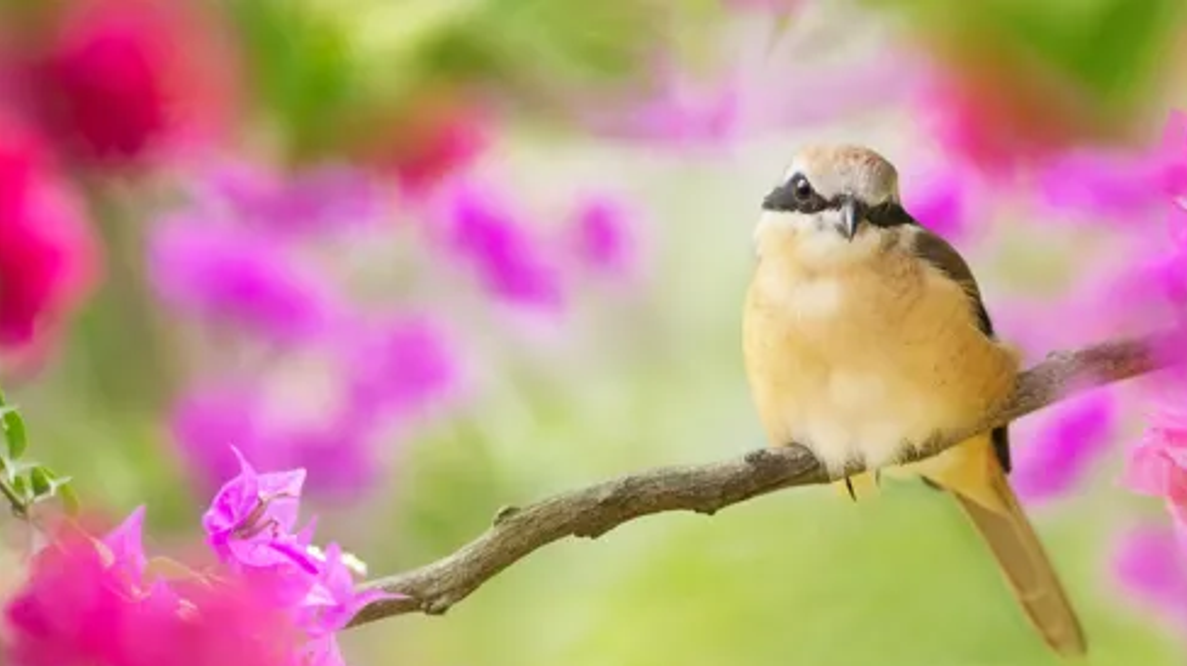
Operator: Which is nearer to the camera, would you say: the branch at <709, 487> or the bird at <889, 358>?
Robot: The branch.
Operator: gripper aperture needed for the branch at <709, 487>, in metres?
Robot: 0.010 metres.
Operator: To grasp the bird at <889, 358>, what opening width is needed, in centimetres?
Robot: 6.8 centimetres.
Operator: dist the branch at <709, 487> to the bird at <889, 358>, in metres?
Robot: 0.175 metres.
